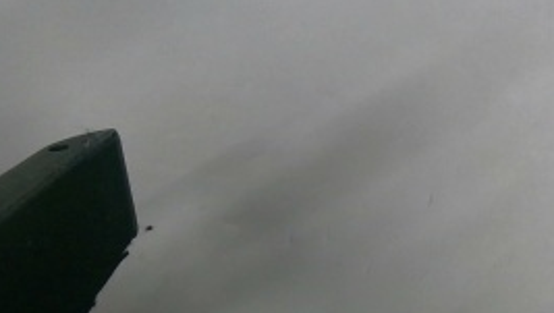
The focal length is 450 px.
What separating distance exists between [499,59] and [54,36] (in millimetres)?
122

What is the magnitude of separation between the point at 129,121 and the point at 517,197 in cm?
11.9

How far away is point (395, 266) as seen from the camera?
138mm

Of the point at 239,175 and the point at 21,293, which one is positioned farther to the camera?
the point at 239,175

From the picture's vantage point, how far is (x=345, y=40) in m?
0.125

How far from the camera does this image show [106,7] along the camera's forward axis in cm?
12.3

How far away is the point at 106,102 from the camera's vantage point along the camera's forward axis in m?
0.127

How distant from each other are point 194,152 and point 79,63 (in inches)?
1.44

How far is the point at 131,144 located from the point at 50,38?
1.28 inches

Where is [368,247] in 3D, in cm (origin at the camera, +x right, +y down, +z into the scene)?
(2.9, 2.8, 13.7)

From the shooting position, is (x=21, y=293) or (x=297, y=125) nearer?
(x=21, y=293)

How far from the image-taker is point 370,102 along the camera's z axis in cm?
12.9

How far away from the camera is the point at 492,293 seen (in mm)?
141

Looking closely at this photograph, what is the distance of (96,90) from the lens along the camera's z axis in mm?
126

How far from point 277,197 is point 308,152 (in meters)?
0.016

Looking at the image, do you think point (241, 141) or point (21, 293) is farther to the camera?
point (241, 141)

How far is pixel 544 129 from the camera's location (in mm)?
132

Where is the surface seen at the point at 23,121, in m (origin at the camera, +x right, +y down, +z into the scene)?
(-0.065, -0.009, 0.127)

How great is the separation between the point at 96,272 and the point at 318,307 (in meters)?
0.081

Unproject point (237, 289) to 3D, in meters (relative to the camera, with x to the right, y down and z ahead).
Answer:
(-0.012, 0.040, 0.138)

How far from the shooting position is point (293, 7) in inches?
4.87
